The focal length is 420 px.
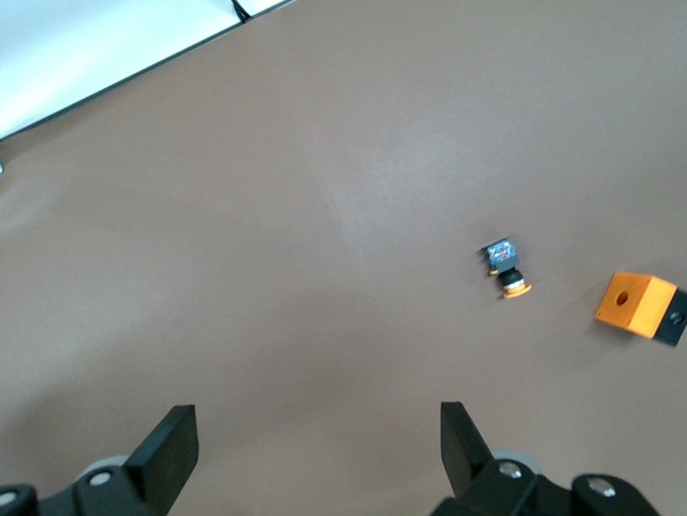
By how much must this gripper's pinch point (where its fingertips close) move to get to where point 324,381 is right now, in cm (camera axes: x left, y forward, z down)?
(2.0, 43.6, 11.5)

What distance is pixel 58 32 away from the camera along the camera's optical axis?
57.1 centimetres

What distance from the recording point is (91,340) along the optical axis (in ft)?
1.983

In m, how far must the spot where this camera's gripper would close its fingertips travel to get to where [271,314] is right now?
0.444

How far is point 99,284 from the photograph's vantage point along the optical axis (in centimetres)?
59.9

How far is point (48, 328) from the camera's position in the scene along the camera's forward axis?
1.983ft

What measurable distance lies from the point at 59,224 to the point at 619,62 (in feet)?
2.694

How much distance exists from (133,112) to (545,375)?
69.7 centimetres

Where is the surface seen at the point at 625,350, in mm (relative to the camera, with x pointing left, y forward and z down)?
(-399, 588, 130)

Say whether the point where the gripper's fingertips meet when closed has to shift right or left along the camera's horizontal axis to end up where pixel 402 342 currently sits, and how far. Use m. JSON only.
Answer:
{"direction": "right", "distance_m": 0.091}

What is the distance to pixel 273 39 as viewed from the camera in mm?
573

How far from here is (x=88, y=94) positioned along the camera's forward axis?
1.907 feet

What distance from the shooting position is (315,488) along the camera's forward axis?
608 mm

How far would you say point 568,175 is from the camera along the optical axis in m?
0.576

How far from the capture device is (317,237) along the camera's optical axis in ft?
1.933

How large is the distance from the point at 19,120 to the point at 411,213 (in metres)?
0.572

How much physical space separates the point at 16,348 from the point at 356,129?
592 millimetres

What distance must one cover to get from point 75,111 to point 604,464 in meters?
0.917

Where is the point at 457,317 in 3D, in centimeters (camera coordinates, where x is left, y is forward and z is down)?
(-15.9, 59.1, 8.2)

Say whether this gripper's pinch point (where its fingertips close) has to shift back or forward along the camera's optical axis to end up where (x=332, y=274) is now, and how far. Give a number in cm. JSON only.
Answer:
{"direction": "forward", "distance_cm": 42.8}

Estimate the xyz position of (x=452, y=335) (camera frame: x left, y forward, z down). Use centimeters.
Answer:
(-15.2, 59.2, 10.9)

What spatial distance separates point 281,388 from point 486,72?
1.741 ft
